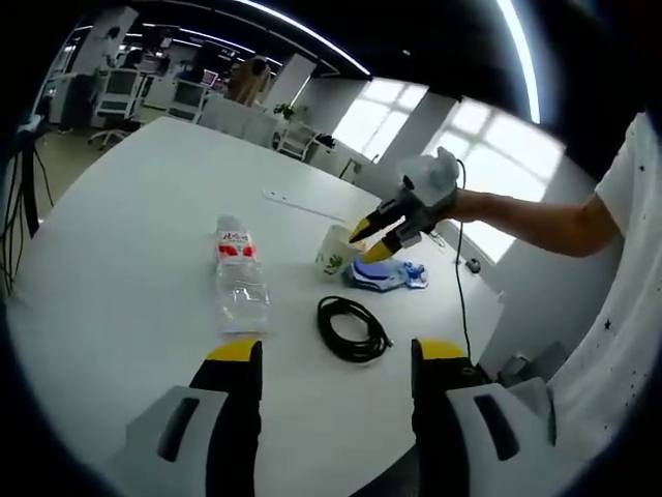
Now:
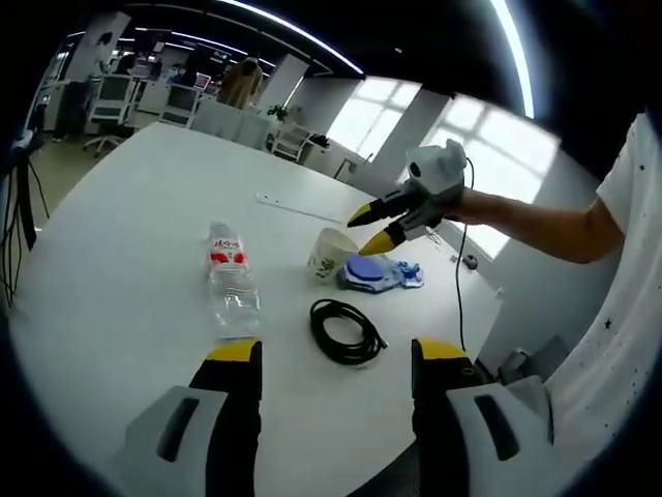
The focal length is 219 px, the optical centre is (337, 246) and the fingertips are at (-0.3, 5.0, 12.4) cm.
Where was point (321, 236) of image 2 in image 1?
[329, 233]
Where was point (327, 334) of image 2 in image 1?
[334, 330]
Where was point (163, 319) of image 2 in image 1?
[169, 312]
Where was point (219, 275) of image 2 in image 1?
[227, 269]
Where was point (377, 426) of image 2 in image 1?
[380, 424]
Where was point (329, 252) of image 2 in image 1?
[337, 248]
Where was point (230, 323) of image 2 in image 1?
[237, 317]
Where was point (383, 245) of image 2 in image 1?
[381, 254]
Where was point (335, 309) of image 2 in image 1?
[342, 306]
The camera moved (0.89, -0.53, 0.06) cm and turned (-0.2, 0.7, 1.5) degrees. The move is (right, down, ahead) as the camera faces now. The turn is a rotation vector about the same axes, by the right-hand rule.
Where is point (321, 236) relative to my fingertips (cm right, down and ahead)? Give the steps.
In image 1: (329, 233)
Lens distortion: small
Without the rotation = (329, 233) rotated by (0.2, -0.7, -1.5) degrees = (326, 232)
Parallax in x = 326 - 321 = 5 px, too small to triangulate
Estimated depth ≈ 35.5 cm
Right of the camera = (x - centre x) * depth / focal length = (321 - 337) * 35.5 / 219 = -2.6 cm
Down from the camera = (y - centre y) * depth / focal length = (236 - 246) * 35.5 / 219 = -1.6 cm
From the fingertips = (right, down, depth) - fingertips = (-2.6, -1.6, 35.5) - (-0.3, 5.0, 12.4) = (-2.3, -6.6, 23.1) cm
Between the fingers? no
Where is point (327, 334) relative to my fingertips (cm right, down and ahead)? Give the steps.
In image 1: (334, 330)
Lens distortion: small
Without the rotation = (334, 330) rotated by (0.2, -0.7, -1.5) degrees = (334, 329)
Parallax in x = 334 - 327 = 7 px, too small to triangulate
Estimated depth ≈ 27.9 cm
Right of the camera ≈ -1.3 cm
Down from the camera ≈ 11.9 cm
From the fingertips = (right, down, depth) - fingertips = (-1.3, 11.9, 27.9) - (-0.3, 5.0, 12.4) = (-1.0, 6.9, 15.5) cm
Between the fingers? no
